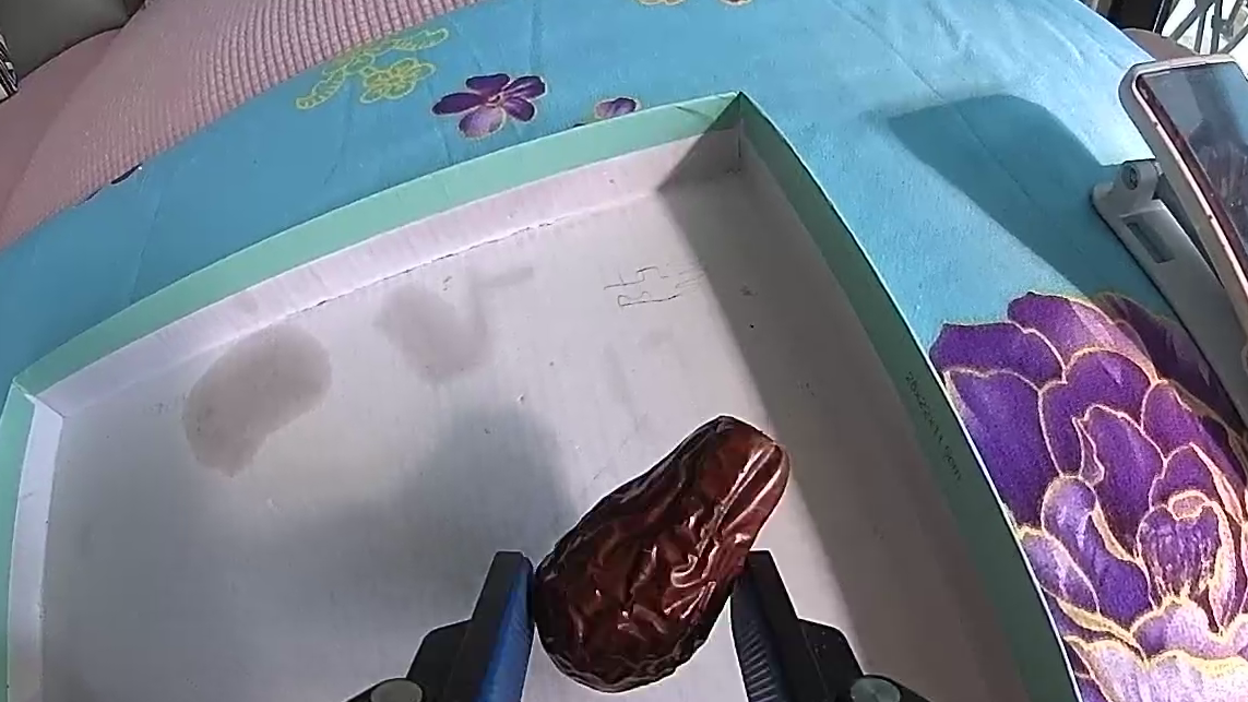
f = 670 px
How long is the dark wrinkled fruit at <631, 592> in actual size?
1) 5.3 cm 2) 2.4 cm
1
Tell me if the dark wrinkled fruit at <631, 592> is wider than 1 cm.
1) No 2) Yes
2
